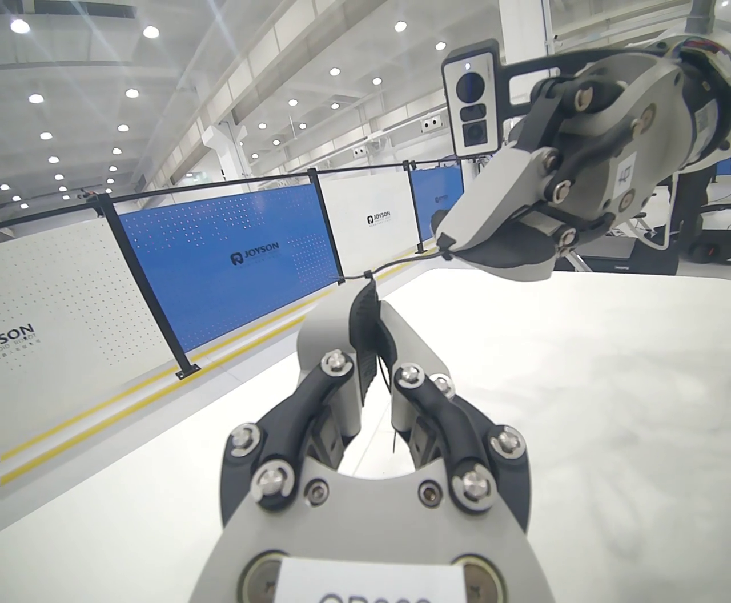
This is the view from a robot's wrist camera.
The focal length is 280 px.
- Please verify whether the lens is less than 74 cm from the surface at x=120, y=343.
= Nope.
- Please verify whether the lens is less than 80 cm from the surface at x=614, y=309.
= Yep.
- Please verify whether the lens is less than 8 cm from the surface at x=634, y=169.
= Nope.
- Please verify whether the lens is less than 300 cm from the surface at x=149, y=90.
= Nope.
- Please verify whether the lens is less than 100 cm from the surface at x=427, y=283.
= Yep.
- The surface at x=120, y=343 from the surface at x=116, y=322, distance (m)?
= 0.126
